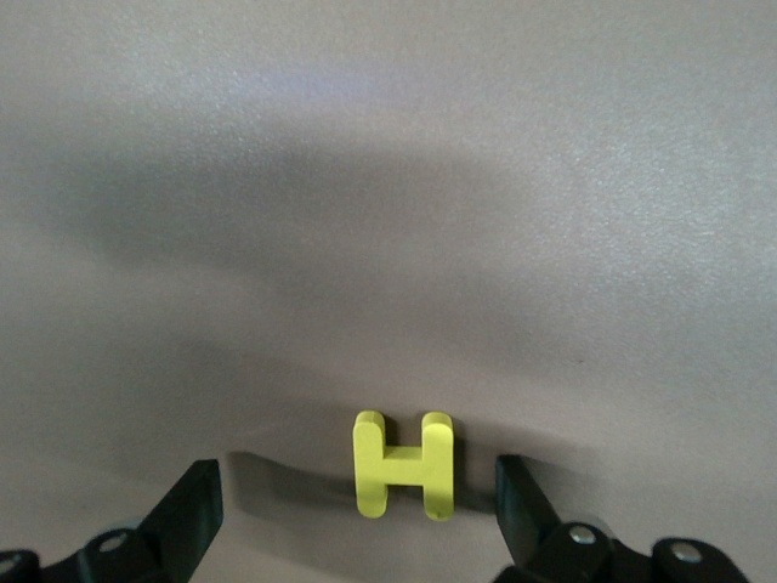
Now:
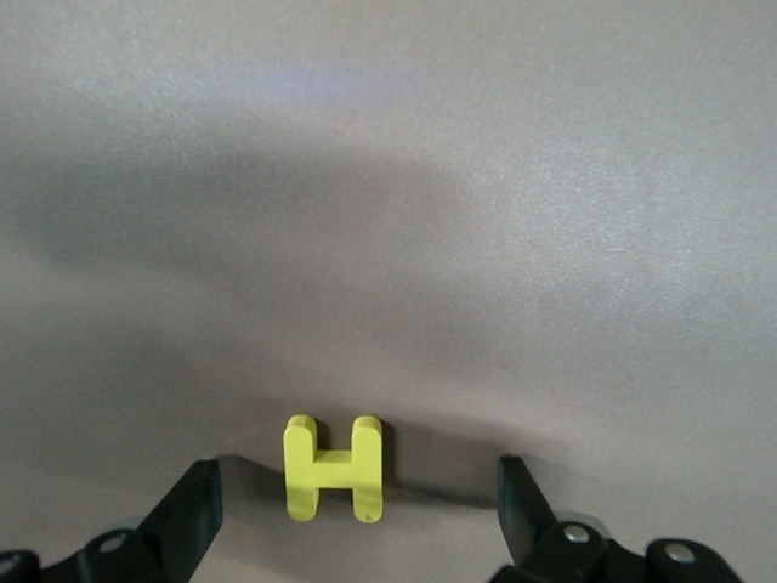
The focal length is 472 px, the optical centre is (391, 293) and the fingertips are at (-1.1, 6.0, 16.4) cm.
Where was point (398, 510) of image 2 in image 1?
[469, 508]
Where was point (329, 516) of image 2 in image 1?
[399, 513]
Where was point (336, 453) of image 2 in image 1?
[405, 449]
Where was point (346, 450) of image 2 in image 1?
[416, 446]
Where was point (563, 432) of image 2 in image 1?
[645, 430]
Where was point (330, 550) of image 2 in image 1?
[399, 547]
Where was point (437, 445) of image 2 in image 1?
[509, 442]
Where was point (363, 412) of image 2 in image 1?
[433, 408]
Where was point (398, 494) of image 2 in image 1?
[470, 492]
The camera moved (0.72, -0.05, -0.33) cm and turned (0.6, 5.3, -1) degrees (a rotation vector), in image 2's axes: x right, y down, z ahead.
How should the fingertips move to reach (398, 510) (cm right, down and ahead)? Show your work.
Match in image 1: (469, 508)
Lens distortion: small
Corrected for the turn = (469, 508) rotated by (-0.6, -5.3, 1) degrees = (421, 513)
Parallax in x = 421 - 398 = 23 px
Pixels from centre = 421 - 391 = 30 px
Depth = (focal length * move right - pixels from centre * move ahead) / parallax = (472 * 0.72 - 30 * (-0.33)) / 23 = (339.84 - (-9.9)) / 23 = 349.74 / 23 = 15.2 cm
Right of the camera = (x - centre x) * depth / focal length = (398 - 391) * 15.2 / 472 = 0.2 cm
Down from the camera = (y - centre y) * depth / focal length = (510 - 293) * 15.2 / 472 = 7.0 cm
Offset = (right, down, depth) - fingertips = (0.2, 7.0, 15.2) - (-1.1, 6.0, 16.4) = (1.3, 1.0, -1.2) cm
Between the fingers? yes
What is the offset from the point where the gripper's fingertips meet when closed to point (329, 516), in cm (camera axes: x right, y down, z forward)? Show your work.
Match in image 1: (399, 513)
Lens distortion: small
Corrected for the turn = (399, 513) rotated by (-0.6, -5.3, 1) degrees = (351, 519)
Parallax in x = 351 - 329 = 22 px
Pixels from centre = 351 - 391 = -40 px
Depth = (focal length * move right - pixels from centre * move ahead) / parallax = (472 * 0.72 - (-40) * (-0.33)) / 22 = (339.84 - 13.2) / 22 = 326.64 / 22 = 14.8 cm
Right of the camera = (x - centre x) * depth / focal length = (329 - 391) * 14.8 / 472 = -1.9 cm
Down from the camera = (y - centre y) * depth / focal length = (516 - 293) * 14.8 / 472 = 7.0 cm
Offset = (right, down, depth) - fingertips = (-1.9, 7.0, 14.8) - (-1.1, 6.0, 16.4) = (-0.8, 1.0, -1.6) cm
Between the fingers? yes
